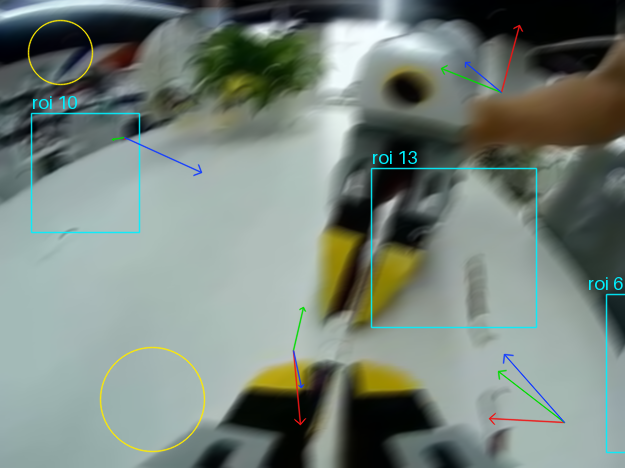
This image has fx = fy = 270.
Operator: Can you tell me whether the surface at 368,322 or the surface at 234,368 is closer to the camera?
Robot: surface at 234,368
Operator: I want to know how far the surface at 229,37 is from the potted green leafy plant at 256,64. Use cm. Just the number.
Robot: 12.5
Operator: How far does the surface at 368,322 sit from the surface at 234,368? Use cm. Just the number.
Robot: 8.2
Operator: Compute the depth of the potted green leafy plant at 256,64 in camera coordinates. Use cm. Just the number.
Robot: 55.8
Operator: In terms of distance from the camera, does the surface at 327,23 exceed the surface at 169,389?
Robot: yes
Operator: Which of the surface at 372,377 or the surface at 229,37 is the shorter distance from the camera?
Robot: surface at 372,377
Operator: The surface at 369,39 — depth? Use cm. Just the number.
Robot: 408.1
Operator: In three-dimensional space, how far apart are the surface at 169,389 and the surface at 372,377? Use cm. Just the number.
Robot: 10.1
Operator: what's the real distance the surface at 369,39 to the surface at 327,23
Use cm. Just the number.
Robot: 88.4
